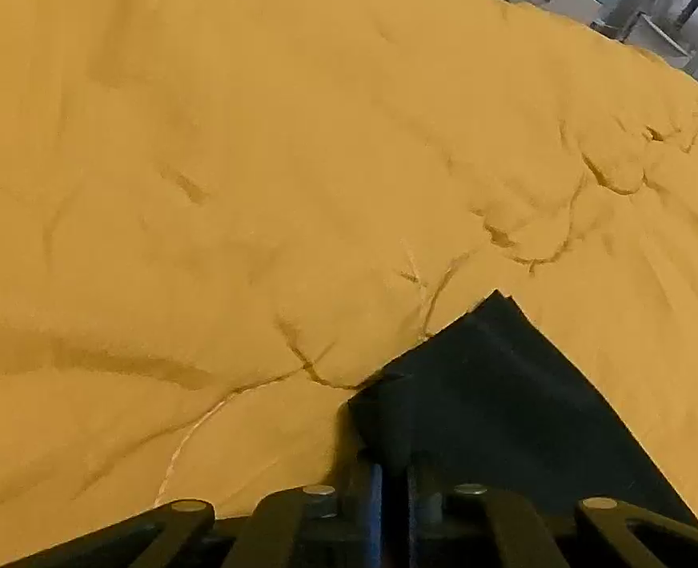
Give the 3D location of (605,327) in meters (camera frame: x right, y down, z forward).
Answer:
(0.137, 0.022, 0.298)

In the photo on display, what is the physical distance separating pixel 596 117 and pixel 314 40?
0.23 meters

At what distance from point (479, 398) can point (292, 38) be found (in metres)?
0.20

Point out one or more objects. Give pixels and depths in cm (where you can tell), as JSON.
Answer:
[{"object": "yellow cover", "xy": [116, 186]}, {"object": "pants", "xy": [499, 394], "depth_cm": 22.4}]

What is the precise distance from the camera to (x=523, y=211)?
0.31m

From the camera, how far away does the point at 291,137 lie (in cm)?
25.2

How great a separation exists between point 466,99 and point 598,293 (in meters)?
0.13

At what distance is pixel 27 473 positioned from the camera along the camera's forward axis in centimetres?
15.4

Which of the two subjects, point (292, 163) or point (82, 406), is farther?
point (292, 163)

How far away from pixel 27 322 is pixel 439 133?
21.9cm

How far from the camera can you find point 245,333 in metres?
0.20

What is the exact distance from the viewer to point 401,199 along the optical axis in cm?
26.6

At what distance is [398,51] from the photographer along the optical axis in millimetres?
325

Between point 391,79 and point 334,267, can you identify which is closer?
point 334,267

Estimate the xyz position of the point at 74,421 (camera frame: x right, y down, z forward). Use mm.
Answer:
(-86, 41, 169)

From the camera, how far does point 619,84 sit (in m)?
0.44

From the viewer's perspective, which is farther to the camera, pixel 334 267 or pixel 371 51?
pixel 371 51

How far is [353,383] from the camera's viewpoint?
0.21 m
